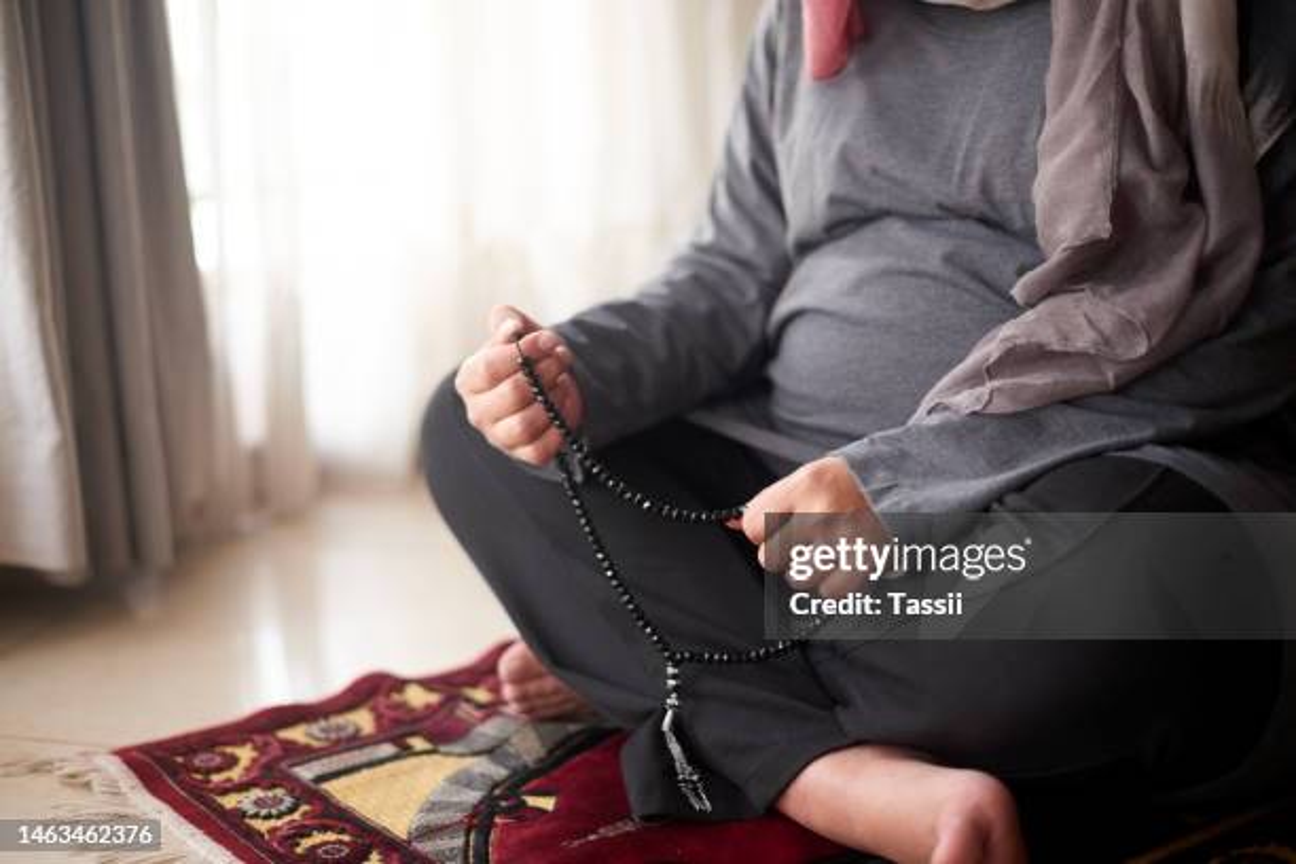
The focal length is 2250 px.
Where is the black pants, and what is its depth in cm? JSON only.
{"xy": [831, 682], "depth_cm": 135.0}
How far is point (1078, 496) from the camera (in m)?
1.271
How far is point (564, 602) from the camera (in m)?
1.448
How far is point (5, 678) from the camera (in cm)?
163.9
